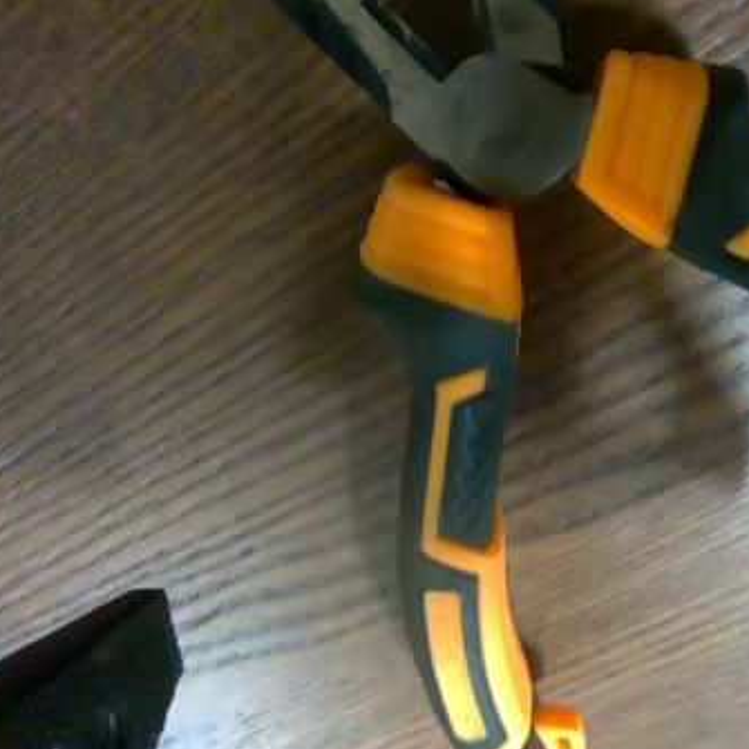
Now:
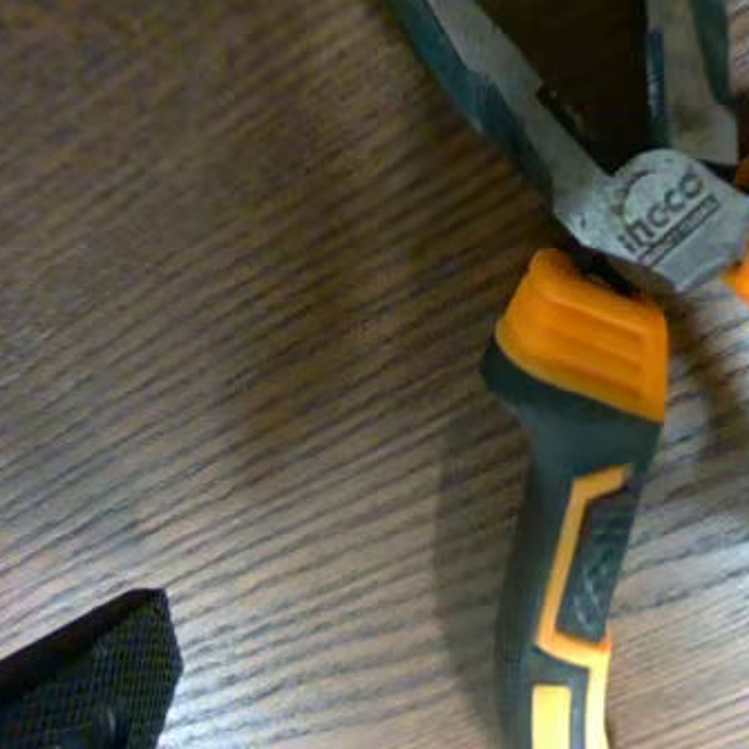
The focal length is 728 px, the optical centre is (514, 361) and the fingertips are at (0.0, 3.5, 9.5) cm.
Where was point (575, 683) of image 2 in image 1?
[465, 589]
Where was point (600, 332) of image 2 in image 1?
[445, 235]
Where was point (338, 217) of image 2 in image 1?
[221, 149]
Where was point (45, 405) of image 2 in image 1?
out of view
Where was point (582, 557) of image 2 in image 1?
[455, 463]
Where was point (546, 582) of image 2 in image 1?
[425, 489]
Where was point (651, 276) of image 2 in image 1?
[497, 182]
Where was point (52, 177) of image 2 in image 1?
out of view
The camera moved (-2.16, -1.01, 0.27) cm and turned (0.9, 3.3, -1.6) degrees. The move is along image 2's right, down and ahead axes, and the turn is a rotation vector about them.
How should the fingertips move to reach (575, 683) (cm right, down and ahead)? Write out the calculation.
Match in image 1: (465, 589)
Lens distortion: small
Without the rotation = (465, 589) rotated by (-0.9, -3.3, 1.6) degrees = (416, 601)
Disparity in x = 416 - 575 = -159 px
Pixels from centre = 416 - 514 = -98 px
Depth = (focal length · move right - pixels from centre · move ahead) / disparity = (728 · (-2.16) - (-98) · 0.27) / (-159) = (-1572.48 - (-26.46)) / (-159) = -1546.02 / (-159) = 9.7 cm
Right of the camera = (x - centre x) · depth / focal length = (575 - 514) · 9.7 / 728 = 0.8 cm
Down from the camera = (y - centre y) · depth / focal length = (683 - 361) · 9.7 / 728 = 4.3 cm
Offset = (right, down, depth) - fingertips = (0.8, 4.3, 9.7) - (0.0, 3.5, 9.5) = (0.8, 0.8, 0.2) cm
Is that point where the fingertips would close? yes
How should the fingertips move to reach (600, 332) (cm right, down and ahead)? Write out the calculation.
Match in image 1: (445, 235)
Lens distortion: small
Without the rotation = (445, 235) rotated by (-0.9, -3.3, 1.6) degrees = (406, 243)
Disparity in x = 406 - 600 = -194 px
Pixels from centre = 406 - 514 = -108 px
Depth = (focal length · move right - pixels from centre · move ahead) / disparity = (728 · (-2.16) - (-108) · 0.27) / (-194) = (-1572.48 - (-29.16)) / (-194) = -1543.32 / (-194) = 8.0 cm
Right of the camera = (x - centre x) · depth / focal length = (600 - 514) · 8.0 / 728 = 0.9 cm
Down from the camera = (y - centre y) · depth / focal length = (332 - 361) · 8.0 / 728 = -0.3 cm
Offset = (right, down, depth) - fingertips = (0.9, -0.3, 8.0) - (0.0, 3.5, 9.5) = (0.9, -3.8, -1.5) cm
Is that point where the fingertips would close? no
